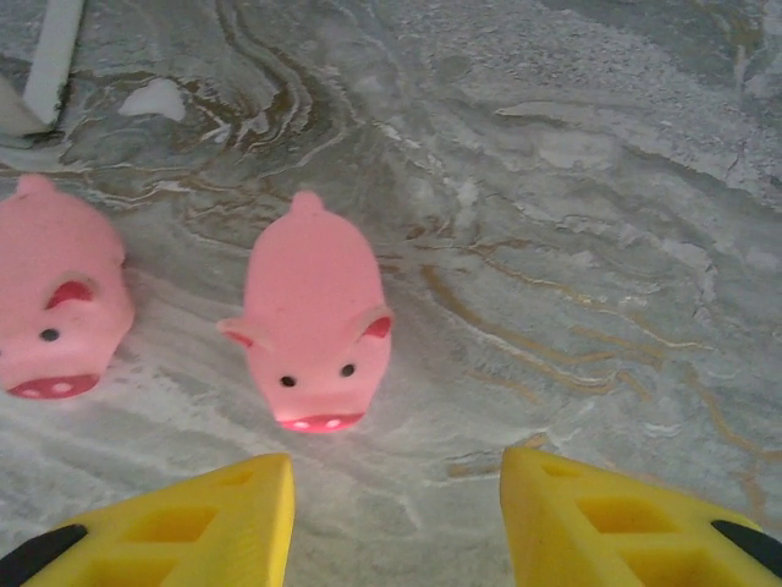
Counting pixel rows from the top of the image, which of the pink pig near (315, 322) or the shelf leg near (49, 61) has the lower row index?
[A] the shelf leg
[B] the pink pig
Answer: [A]
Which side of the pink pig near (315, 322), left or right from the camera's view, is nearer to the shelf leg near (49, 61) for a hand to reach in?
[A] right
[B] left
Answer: [B]
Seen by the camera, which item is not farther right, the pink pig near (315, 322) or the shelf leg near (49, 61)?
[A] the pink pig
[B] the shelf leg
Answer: [B]
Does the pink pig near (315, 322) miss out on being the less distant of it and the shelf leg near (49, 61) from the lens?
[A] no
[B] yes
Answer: [A]
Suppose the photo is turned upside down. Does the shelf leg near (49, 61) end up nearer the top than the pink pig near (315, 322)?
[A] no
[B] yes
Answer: [A]
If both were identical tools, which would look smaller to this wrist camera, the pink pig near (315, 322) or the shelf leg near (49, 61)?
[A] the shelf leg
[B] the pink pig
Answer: [A]
